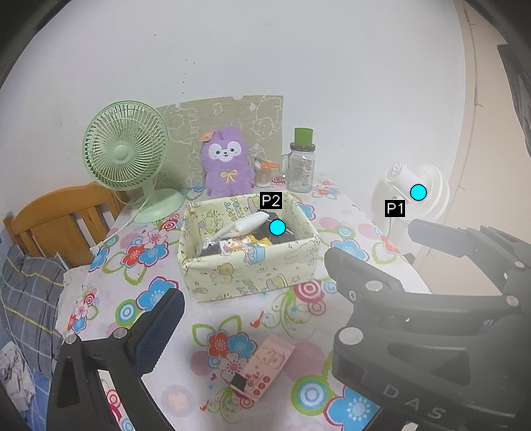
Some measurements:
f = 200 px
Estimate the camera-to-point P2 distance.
34.5 cm
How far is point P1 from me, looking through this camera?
62.1 cm
